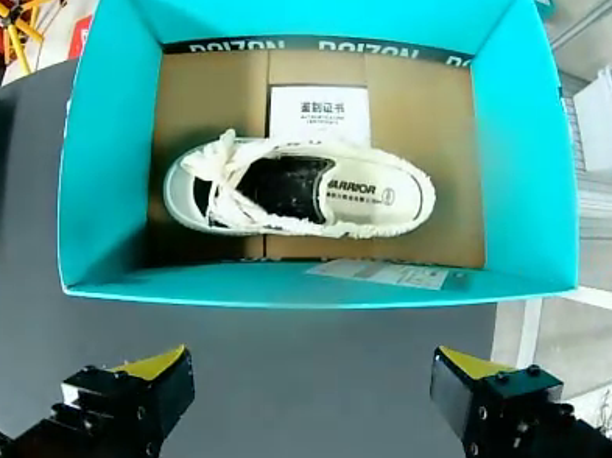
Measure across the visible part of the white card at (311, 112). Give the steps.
Real span ≈ 11.2 cm
Endpoints: (269, 110), (369, 117)
Span in pixels = √((369 − 269)² + (117 − 110)²) = 100 px
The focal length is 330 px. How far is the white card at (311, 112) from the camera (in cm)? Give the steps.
Depth = focal length × real span ÷ span in pixels = 330 × 11.2 ÷ 100 = 37.0 cm
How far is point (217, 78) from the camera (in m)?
0.343
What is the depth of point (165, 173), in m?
0.343
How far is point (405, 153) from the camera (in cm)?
34.6
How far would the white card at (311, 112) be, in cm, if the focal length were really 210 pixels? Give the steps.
Depth = focal length × real span ÷ span in pixels = 210 × 11.2 ÷ 100 = 23.5 cm
